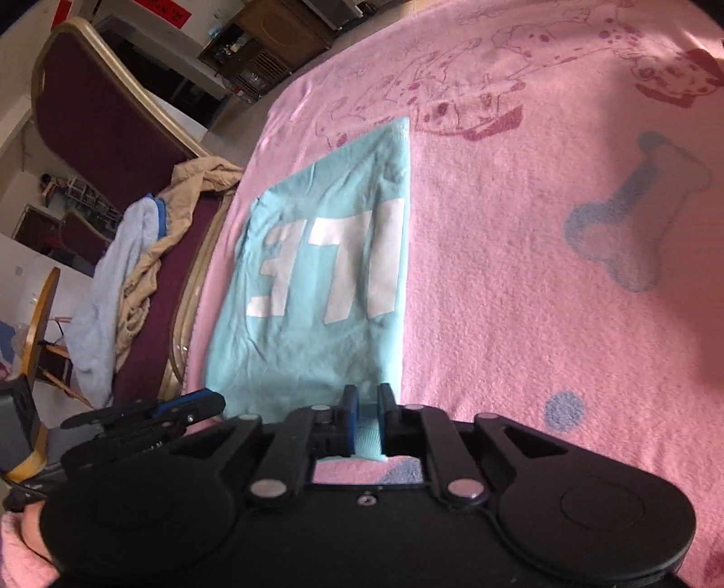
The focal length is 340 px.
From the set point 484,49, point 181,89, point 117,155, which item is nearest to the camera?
point 484,49

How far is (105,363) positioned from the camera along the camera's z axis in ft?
1.10

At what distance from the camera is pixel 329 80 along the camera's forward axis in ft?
1.40

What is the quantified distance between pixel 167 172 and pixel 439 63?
18.99 inches

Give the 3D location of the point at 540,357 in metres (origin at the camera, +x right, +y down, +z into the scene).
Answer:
(0.082, 0.022, 0.144)

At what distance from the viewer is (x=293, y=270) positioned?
0.26 metres

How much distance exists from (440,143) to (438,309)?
0.456ft

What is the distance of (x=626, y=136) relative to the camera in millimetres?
143

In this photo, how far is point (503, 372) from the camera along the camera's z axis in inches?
5.99

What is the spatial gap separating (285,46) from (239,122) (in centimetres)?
78.1

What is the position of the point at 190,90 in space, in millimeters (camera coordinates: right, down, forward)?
(-2276, -2824, 3146)

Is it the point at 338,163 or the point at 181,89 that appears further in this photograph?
the point at 181,89

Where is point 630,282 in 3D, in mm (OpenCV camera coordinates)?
(126, -14, 127)

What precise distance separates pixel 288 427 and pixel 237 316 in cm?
22.2

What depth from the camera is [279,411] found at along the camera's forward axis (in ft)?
0.74

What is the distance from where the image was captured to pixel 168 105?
274.7 cm

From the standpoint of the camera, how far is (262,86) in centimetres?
205.5

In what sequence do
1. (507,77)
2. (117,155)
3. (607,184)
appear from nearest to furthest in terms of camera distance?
(607,184) → (507,77) → (117,155)

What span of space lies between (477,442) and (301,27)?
2421 millimetres

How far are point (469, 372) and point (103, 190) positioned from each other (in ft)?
2.75

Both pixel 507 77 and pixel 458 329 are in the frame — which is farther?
pixel 507 77

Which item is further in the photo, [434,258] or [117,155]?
[117,155]

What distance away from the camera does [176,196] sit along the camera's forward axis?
0.41 metres
